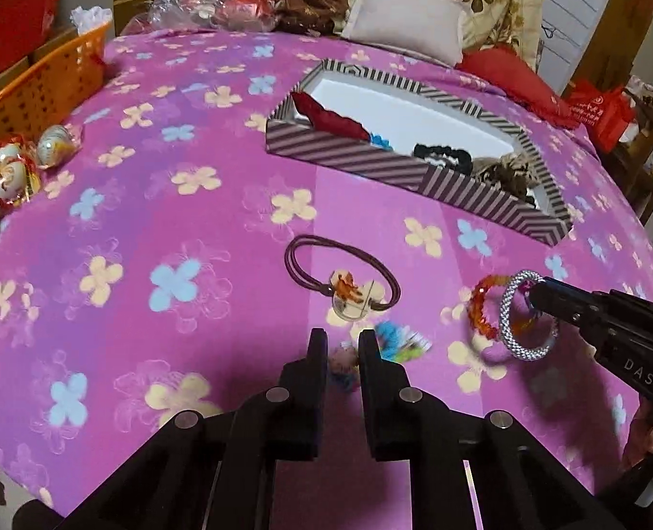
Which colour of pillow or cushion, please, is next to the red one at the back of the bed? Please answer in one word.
White
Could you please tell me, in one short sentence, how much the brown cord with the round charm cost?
I'm afraid the photo can't show its price.
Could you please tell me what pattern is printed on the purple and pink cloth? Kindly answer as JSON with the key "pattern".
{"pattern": "flowers"}
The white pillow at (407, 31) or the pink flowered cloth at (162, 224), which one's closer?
the pink flowered cloth
